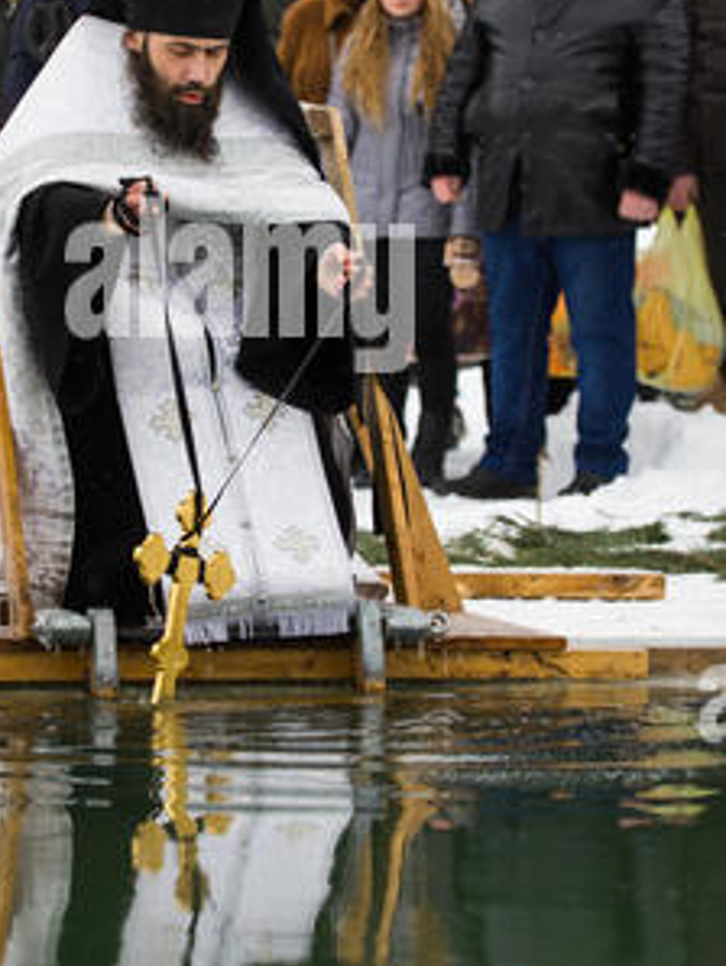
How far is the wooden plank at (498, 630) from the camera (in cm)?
1101.9
